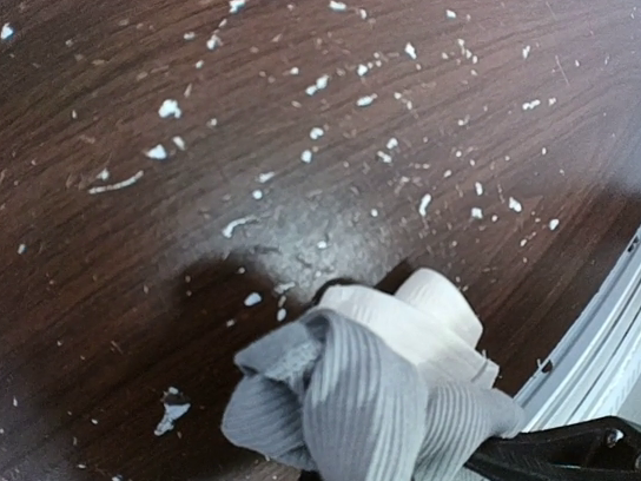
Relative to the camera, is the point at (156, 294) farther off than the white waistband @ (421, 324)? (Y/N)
N
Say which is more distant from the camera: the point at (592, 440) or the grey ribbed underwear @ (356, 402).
The point at (592, 440)
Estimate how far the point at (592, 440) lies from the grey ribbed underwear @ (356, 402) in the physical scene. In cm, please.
10.2cm
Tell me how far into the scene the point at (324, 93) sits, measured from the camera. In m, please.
0.095m
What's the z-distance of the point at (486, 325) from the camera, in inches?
5.4in
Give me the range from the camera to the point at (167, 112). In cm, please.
7.9cm
